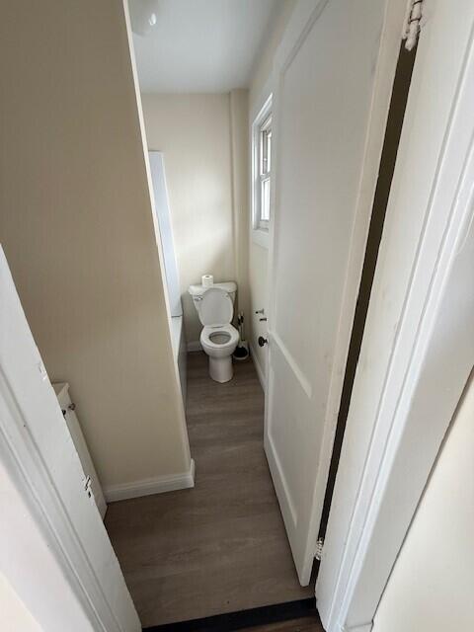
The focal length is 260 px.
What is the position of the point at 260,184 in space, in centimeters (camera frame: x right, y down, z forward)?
(19, -110, 218)

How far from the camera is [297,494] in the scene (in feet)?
3.45

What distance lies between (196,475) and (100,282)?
1.22 metres

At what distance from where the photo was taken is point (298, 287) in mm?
921

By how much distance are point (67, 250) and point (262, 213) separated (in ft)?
5.41

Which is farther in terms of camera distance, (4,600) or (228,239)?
(228,239)

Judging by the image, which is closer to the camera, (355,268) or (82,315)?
(355,268)

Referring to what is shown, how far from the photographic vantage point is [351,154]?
0.55 metres

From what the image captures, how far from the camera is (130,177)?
904 mm

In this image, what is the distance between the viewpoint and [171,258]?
2535mm

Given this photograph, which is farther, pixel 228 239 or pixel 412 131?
pixel 228 239

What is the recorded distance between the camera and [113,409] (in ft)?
4.05

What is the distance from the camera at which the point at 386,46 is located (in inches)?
17.2

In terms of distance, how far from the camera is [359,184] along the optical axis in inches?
20.6

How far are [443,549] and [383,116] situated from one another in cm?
90

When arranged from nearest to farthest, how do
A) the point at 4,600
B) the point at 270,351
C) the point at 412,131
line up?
the point at 412,131 < the point at 4,600 < the point at 270,351

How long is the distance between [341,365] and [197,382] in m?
1.89

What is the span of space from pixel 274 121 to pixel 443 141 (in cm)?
86

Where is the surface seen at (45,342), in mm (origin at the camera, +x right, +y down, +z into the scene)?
(-779, 107, 1067)

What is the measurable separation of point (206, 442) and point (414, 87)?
73.9 inches

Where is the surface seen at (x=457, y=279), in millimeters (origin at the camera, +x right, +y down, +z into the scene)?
(347, -57, 411)

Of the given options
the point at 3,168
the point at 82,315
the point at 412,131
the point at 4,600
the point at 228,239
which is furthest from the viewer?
the point at 228,239

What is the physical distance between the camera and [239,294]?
2.73 m
